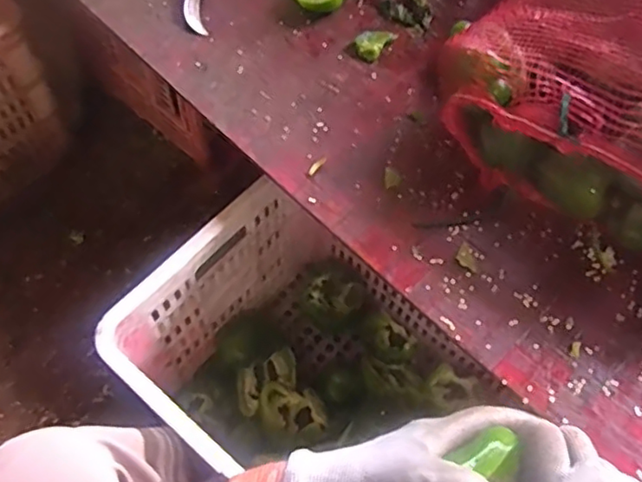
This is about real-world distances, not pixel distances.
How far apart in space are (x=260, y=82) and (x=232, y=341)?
1.153ft

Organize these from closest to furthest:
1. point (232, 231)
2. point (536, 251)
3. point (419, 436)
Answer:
1. point (419, 436)
2. point (536, 251)
3. point (232, 231)

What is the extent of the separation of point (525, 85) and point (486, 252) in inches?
6.56

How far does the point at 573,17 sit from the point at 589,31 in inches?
0.88

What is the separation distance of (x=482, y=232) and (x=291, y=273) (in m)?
0.394

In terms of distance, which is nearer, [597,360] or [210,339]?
[597,360]

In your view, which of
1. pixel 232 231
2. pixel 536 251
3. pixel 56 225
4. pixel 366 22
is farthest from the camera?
pixel 56 225

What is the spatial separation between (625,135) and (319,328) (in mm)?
530

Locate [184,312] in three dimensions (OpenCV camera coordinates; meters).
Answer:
(-0.166, 0.087, 0.752)

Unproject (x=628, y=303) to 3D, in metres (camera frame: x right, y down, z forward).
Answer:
(0.304, 0.062, 0.592)

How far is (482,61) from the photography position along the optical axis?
0.566m

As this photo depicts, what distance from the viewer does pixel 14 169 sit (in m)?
1.117

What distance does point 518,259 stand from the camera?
0.609 metres

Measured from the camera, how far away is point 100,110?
1.168 metres

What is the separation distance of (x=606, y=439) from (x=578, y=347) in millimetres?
83

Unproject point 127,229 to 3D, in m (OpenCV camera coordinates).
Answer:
(-0.334, -0.021, 1.065)

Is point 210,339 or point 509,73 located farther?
point 210,339

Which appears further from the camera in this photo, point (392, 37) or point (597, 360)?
point (392, 37)

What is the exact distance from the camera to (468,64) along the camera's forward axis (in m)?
0.570

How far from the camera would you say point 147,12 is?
0.778m

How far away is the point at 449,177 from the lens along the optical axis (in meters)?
0.654

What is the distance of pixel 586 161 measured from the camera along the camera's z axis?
60.1 cm

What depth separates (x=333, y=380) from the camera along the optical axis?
33.59 inches
